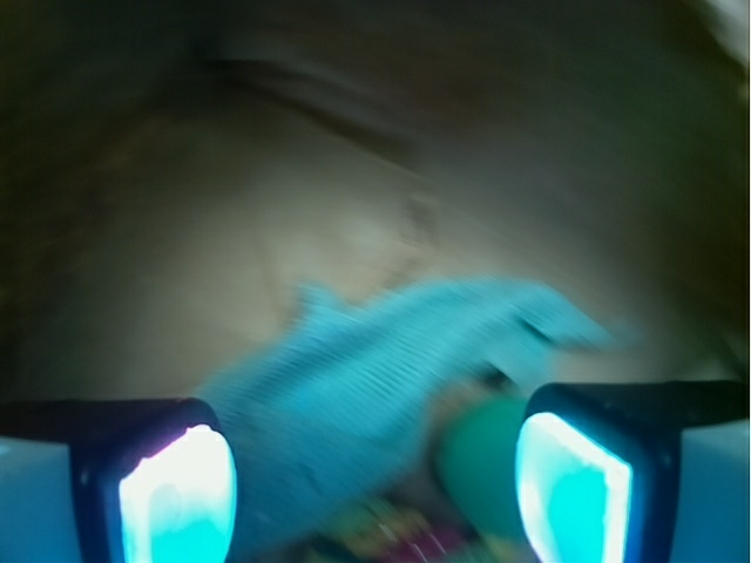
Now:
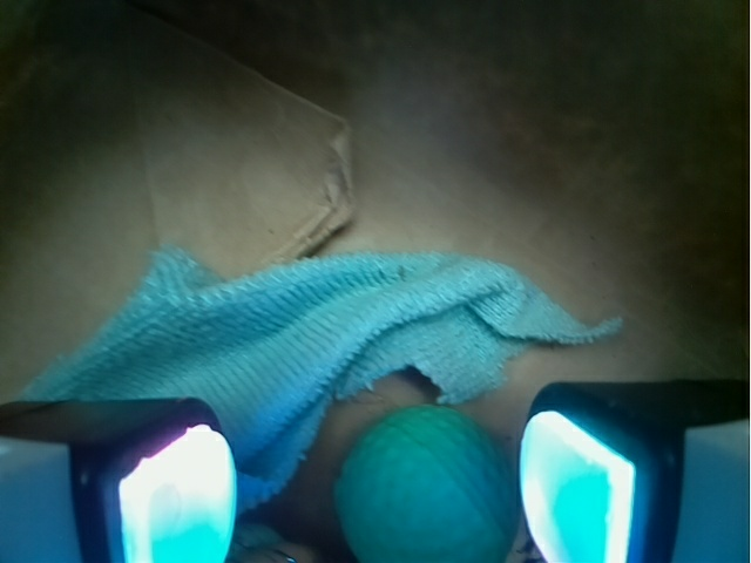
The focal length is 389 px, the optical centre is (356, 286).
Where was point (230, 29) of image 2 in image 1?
[324, 104]
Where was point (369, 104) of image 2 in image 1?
[435, 164]
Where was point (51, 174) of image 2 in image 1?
[178, 220]
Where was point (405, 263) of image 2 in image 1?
[473, 287]
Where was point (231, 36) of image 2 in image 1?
[324, 110]
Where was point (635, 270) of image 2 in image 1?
[647, 289]
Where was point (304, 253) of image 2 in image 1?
[392, 283]
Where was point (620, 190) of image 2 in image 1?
[634, 228]
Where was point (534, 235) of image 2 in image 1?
[568, 263]
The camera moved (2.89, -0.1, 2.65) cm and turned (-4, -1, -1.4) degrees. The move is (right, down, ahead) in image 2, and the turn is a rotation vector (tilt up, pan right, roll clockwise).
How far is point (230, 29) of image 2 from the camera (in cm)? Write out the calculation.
Match in image 1: (324, 104)
Lens distortion: too large to triangulate
Depth: about 10.8 cm
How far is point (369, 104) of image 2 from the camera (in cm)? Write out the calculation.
Match in image 1: (435, 164)
Lens distortion: small
With the camera's turn undone = (435, 164) rotated by (4, 1, 1.4) degrees = (448, 135)
Parallax in x = 448 - 369 = 79 px
Pixels from centre = 448 - 356 = 92 px
Depth = (focal length * move right - pixels from centre * move ahead) / parallax = (389 * 2.89 - 92 * 2.65) / 79 = (1124.21 - 243.8) / 79 = 880.41 / 79 = 11.1 cm
